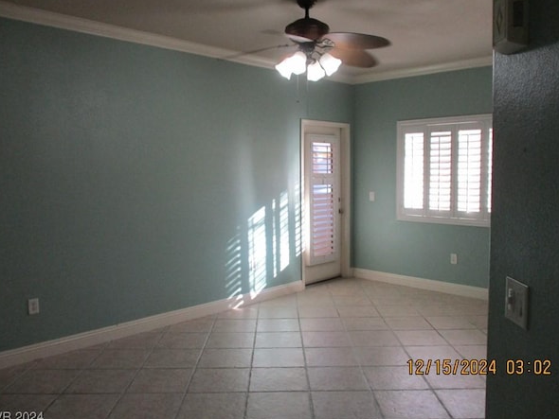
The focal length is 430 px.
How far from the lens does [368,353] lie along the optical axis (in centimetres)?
348

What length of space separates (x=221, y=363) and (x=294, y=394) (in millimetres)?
722

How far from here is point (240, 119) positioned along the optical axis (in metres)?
4.56

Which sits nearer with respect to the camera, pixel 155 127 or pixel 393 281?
pixel 155 127

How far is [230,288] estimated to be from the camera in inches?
181

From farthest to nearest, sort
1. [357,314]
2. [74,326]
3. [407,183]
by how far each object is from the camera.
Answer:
[407,183]
[357,314]
[74,326]

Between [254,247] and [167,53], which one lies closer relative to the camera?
[167,53]

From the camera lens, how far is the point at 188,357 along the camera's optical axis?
3.45 meters

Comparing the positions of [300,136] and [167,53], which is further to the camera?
[300,136]

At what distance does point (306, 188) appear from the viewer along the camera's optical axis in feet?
17.8

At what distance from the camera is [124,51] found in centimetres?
372

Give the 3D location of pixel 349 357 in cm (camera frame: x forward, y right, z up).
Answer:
(339, 55, -117)

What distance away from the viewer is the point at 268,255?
493cm

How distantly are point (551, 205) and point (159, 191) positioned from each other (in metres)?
3.46

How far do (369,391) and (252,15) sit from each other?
9.41 ft

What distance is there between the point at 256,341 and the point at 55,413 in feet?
5.21

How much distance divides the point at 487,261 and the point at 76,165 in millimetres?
4308

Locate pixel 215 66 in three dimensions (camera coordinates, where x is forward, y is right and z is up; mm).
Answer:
(4347, -645, 1444)

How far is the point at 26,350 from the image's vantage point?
3.34 m

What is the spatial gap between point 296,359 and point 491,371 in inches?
86.3

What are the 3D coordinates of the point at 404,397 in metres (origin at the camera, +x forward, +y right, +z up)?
(2.80, 0.81, -1.22)

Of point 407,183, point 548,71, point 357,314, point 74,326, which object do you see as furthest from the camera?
point 407,183

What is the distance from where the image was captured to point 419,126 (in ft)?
17.1
